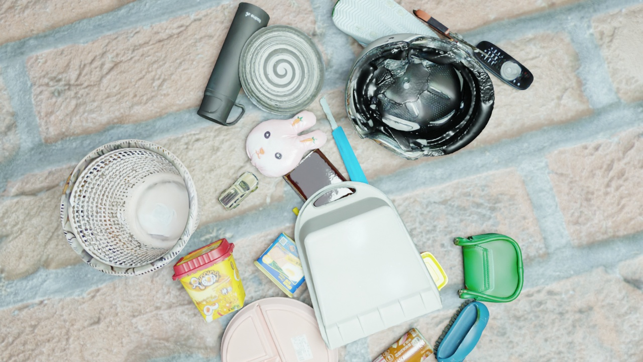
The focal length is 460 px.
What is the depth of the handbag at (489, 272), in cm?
89.2
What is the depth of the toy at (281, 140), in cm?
92.7
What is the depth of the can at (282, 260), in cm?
90.5
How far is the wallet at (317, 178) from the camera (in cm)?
93.7
